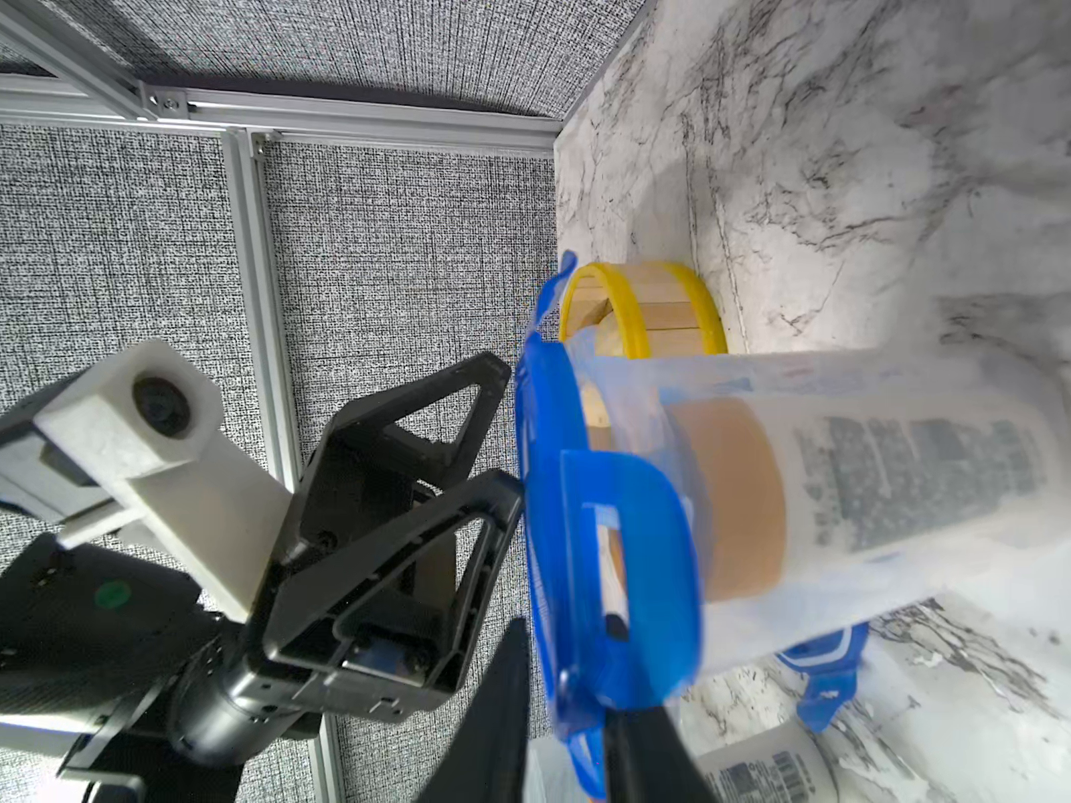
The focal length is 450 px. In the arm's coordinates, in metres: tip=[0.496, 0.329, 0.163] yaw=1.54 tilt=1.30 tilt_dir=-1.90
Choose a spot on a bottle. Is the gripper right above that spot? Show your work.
Bottle: at (916, 487)
Spot straight below the gripper: (970, 563)
Offset right in the image ≈ 0.007 m, ignoring height (the point only appears left of the landing spot because of the viewpoint)
Offset up in the image ≈ 0.027 m
Image right, in the arm's axes = (cos(yaw), sin(yaw)) = (cos(1.54), sin(1.54)) = (0.031, 1.000)
Image up, in the arm's axes = (-sin(yaw), cos(yaw)) = (-1.000, 0.031)
Move = offset right × image right + offset up × image up = 0.007 × (0.031, 1.000) + 0.027 × (-1.000, 0.031) = (-0.027, 0.008) m
Target = tip + move = (0.496, 0.329) + (-0.027, 0.008) = (0.469, 0.337) m
Length of the move = √((-0.027)² + 0.008²) = 0.028 m
Lined up (within 0.02 m)? 0.028 ≥ 0.02, so no
